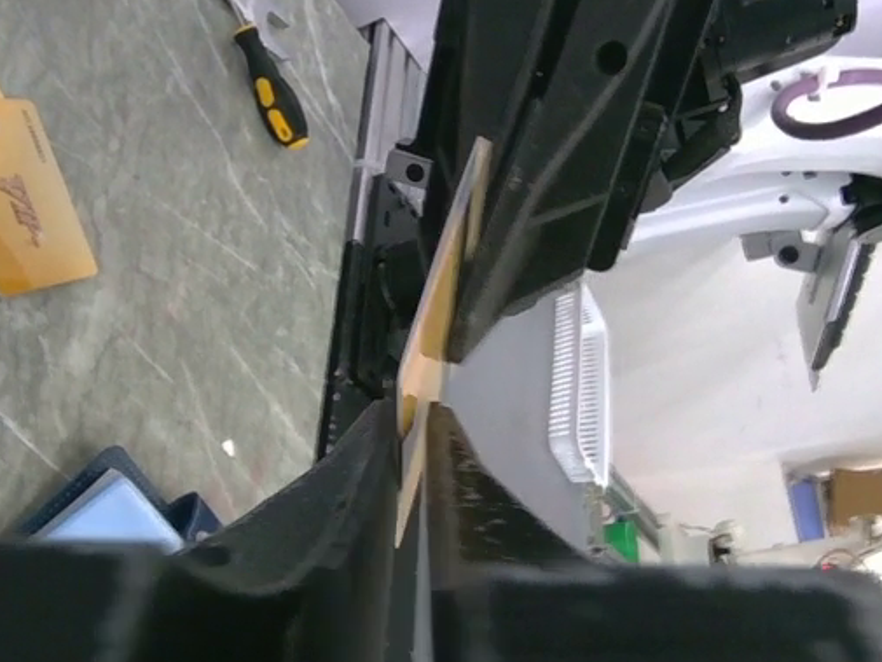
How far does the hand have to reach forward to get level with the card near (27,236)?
Approx. 157 millimetres.
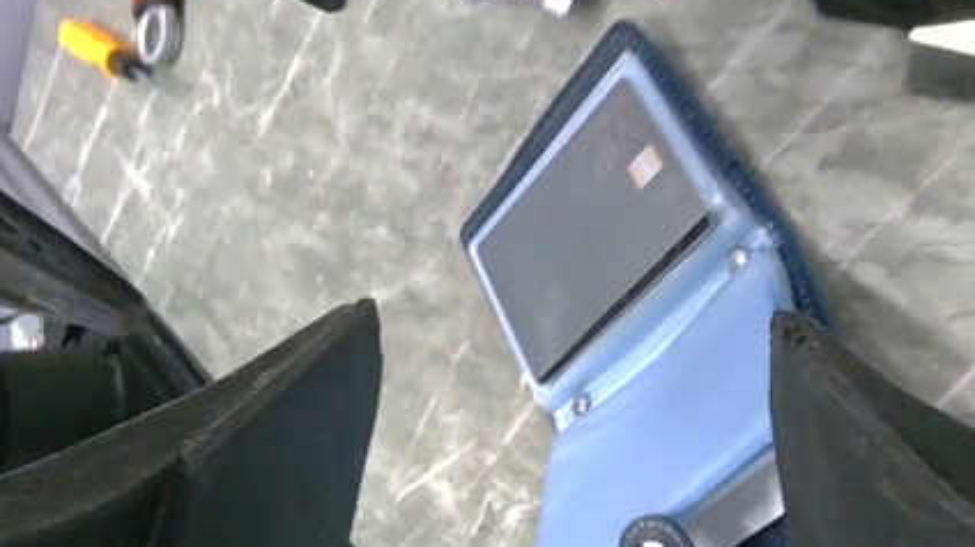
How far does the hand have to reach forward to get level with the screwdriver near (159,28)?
Approx. 310 millimetres.
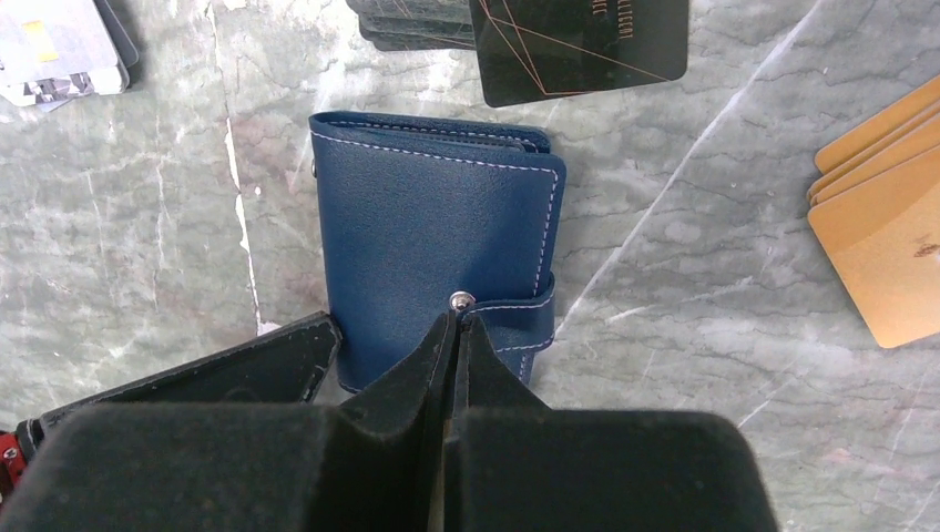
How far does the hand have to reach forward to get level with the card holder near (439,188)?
Approx. 26 millimetres.
